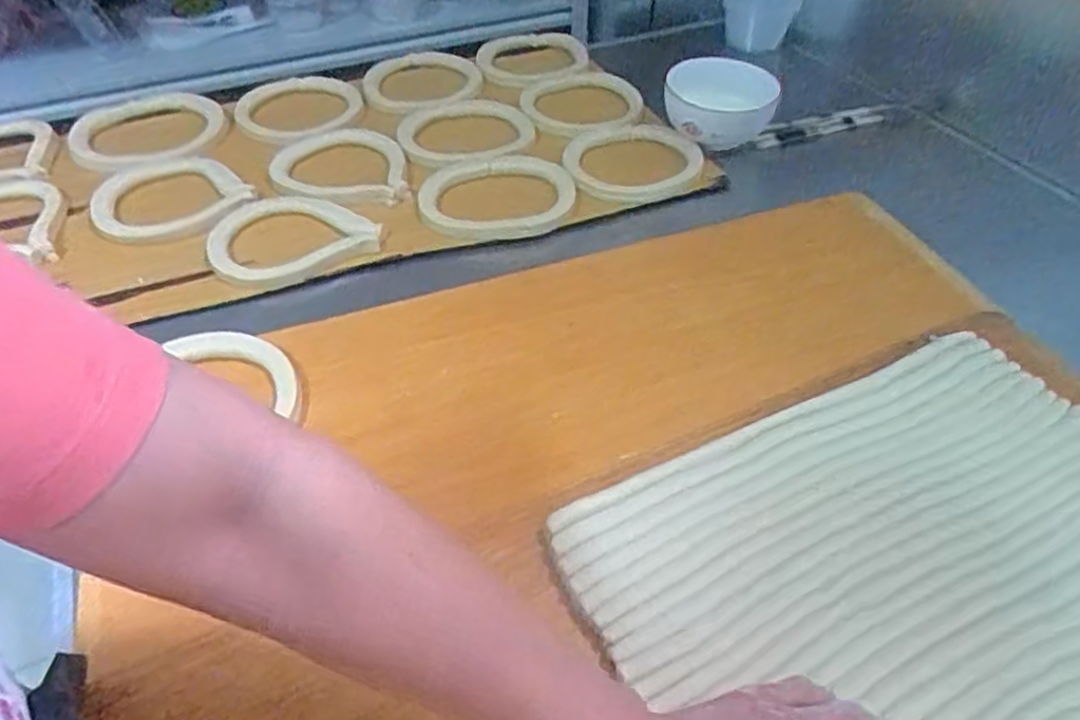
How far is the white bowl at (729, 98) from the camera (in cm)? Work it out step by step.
Edge pixels: (663, 99), (780, 99)
Real size: about 14.7 cm
Size in the image = 780 - 663 = 117 px
Focal length: about 720 px
Distance = focal length * real size / size in the image = 720 * 14.7 / 117 = 90.5 cm
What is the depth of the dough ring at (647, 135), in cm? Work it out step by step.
Edge pixels: (562, 165), (704, 157)
Real size: about 17.1 cm
Size in the image = sqrt((704 - 562)^2 + (165 - 157)^2) = 142 px
Distance = focal length * real size / size in the image = 720 * 17.1 / 142 = 86.7 cm
